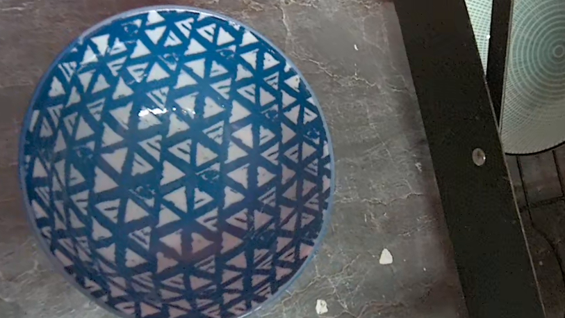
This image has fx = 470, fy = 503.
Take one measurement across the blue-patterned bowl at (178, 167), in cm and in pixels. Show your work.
Real span ≈ 11.7 cm
Edge pixels: (18, 167), (333, 167)
Span in the image = 333 - 18 = 315 px
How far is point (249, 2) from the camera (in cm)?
26.8
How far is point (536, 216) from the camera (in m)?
0.30
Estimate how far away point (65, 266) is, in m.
0.15
